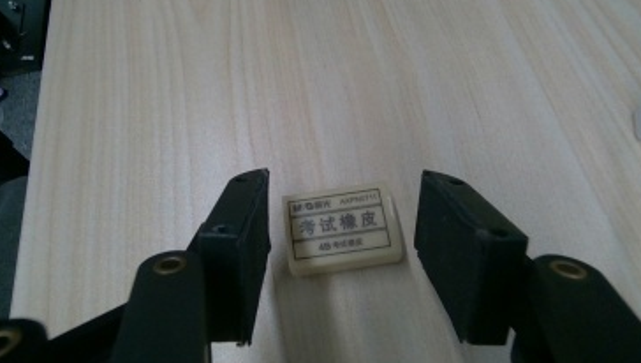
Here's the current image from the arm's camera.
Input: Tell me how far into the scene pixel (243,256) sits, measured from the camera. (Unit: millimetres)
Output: 73 mm
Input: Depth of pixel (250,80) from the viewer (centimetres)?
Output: 14.5 cm
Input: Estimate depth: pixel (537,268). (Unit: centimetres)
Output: 6.8 cm
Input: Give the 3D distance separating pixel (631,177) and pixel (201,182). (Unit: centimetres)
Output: 14.0 cm
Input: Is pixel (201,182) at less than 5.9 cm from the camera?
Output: no
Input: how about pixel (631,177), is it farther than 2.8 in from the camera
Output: yes
